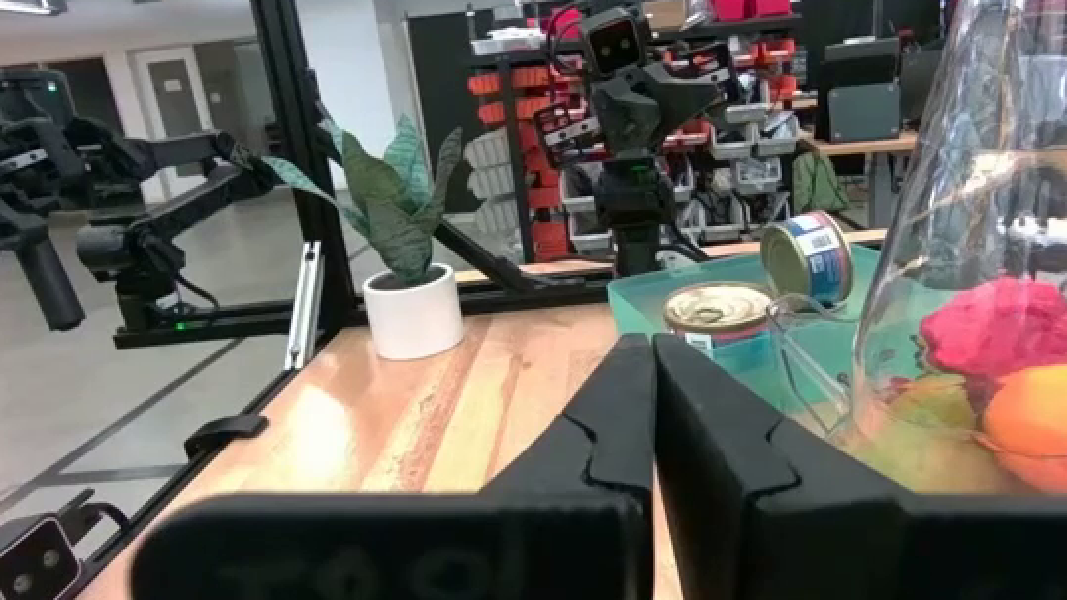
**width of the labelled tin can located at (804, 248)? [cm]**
7.1 cm

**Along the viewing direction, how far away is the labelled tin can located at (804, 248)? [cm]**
50.0 cm

